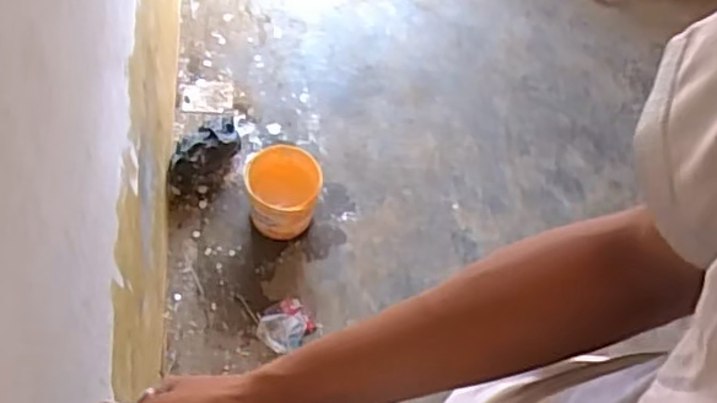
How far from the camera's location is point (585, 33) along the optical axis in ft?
6.05

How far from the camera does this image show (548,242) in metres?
0.46

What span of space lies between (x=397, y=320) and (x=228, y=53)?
1.37 metres

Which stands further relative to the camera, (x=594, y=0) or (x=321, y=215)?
(x=594, y=0)

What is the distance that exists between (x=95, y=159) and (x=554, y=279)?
608 millimetres

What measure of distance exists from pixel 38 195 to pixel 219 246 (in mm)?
924

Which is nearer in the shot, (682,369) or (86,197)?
(682,369)

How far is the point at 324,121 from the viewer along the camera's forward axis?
1.72 meters

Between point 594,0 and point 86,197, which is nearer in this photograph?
point 86,197

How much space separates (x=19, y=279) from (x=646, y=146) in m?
0.48

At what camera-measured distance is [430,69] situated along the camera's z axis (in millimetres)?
1829

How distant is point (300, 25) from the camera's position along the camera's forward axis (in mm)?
1796

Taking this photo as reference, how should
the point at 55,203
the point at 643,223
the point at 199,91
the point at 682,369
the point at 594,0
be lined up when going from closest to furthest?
1. the point at 682,369
2. the point at 643,223
3. the point at 55,203
4. the point at 199,91
5. the point at 594,0

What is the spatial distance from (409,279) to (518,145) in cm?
44.0

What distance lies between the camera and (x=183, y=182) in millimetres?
1574

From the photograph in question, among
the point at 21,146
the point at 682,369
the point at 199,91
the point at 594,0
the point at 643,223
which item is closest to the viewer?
the point at 682,369

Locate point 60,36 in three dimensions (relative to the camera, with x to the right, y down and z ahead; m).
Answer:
(-0.313, -0.174, 0.746)

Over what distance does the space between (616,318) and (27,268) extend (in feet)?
1.50

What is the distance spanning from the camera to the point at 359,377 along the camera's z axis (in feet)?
1.60

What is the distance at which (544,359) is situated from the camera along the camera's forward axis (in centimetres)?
48.7

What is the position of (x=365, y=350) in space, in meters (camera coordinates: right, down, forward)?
(0.004, 0.097, 0.485)

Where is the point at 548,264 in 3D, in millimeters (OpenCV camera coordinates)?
(114, 38, 461)

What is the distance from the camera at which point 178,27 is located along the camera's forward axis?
172.8cm
